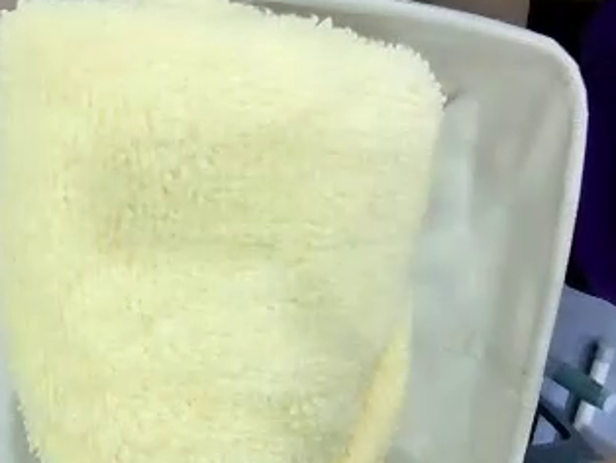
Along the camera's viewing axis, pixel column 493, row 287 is 33.2 centimetres out.
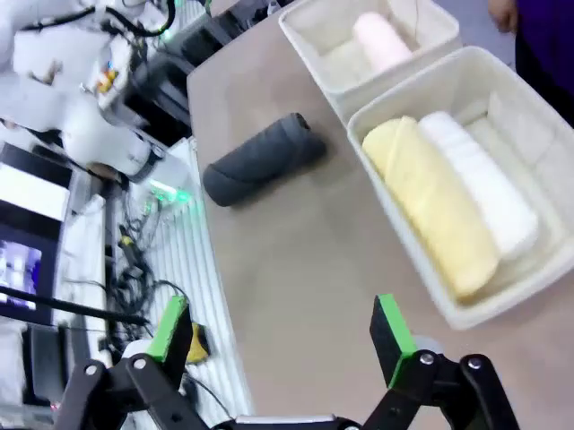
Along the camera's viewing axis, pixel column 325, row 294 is 45.5 centimetres out.
